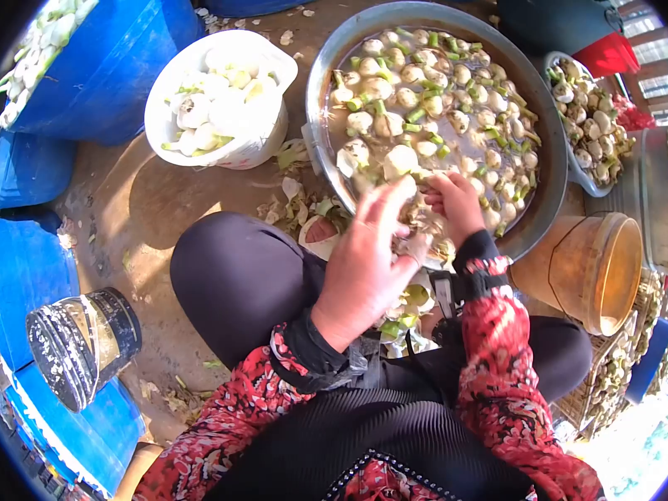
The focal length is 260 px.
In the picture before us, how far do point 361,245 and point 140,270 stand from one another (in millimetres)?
731

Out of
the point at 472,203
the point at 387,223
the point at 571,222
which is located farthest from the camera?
the point at 571,222

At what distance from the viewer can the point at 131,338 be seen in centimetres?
59.0

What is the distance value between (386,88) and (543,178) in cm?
44.1

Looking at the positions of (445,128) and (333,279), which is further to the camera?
(445,128)

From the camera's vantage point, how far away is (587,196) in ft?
1.995

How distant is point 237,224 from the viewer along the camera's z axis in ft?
0.768

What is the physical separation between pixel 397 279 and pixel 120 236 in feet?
2.691

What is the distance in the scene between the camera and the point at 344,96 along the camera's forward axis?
0.441 m

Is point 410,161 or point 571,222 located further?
point 571,222

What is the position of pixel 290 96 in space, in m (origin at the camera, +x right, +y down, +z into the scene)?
(-0.120, -0.404, 0.580)

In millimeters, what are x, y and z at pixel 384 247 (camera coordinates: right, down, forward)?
(45, -3, 228)

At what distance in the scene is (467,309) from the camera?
0.998 feet

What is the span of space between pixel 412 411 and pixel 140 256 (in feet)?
2.577

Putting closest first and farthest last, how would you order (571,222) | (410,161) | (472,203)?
(472,203)
(410,161)
(571,222)

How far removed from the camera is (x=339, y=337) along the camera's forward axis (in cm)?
21.9

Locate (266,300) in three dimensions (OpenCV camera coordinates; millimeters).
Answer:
(-64, 47, 233)

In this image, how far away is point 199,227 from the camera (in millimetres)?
221

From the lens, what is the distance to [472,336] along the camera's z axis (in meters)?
0.281

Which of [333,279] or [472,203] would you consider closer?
[333,279]

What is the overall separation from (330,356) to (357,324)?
3.8cm

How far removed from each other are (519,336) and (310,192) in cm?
52.4

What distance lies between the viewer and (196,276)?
22.0 centimetres
